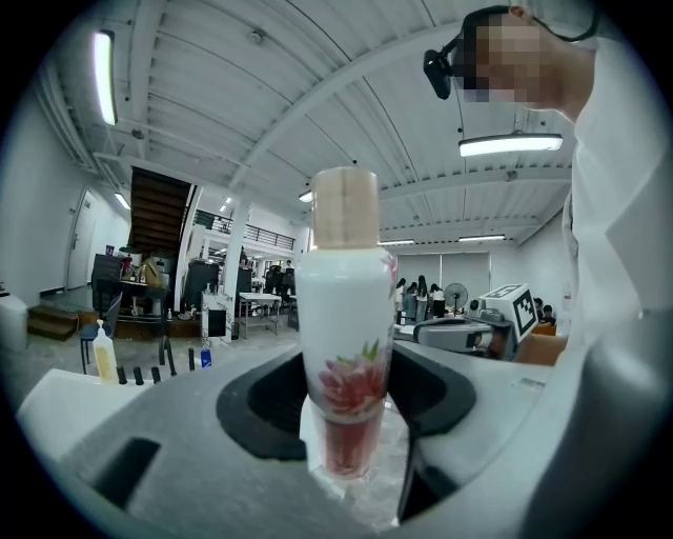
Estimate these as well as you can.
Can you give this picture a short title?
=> Floral Bottle in a Gripper at a Busy Workshop.
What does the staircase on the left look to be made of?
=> It looks to be made of wood.
How far does the camera sit from the spot at pixel (366, 248)? A rough figure will do.
=> 6 centimeters
Estimate depth: the spot at pixel (343, 162). A rough figure will do.
=> 207 centimeters
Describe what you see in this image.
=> A gripper holds a white bottle with a flower design and a shiny beige cap inside a large, bright indoor workspace, with a person wearing a head-mounted device at the upper right and more people in the background.
What's the distance from my viewpoint to the beige cap at (345, 211)? A rough figure will do.
=> 6 centimeters
Depth to the spot at pixel (434, 252), please. A rough figure will do.
=> 509 centimeters
